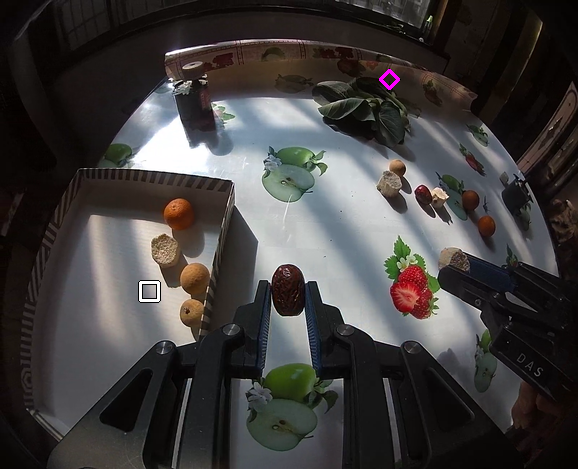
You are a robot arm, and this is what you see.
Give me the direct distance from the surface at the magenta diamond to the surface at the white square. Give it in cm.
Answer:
about 64.5 centimeters
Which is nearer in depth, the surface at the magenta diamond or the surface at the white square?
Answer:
the surface at the white square
